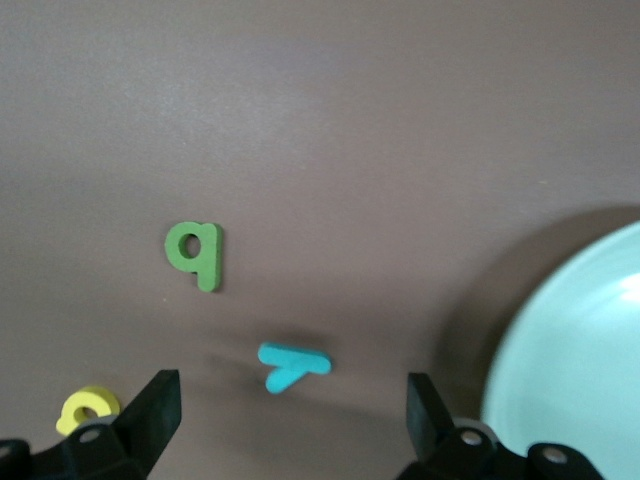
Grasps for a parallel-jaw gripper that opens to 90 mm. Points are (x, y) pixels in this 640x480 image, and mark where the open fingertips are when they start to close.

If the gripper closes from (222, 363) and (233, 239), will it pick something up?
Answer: No

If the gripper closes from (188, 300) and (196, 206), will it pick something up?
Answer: Yes

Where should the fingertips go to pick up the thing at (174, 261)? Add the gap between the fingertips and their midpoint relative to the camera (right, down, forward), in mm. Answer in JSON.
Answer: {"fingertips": [[177, 200], [213, 313]], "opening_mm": 57, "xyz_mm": [-62, 8, 187]}

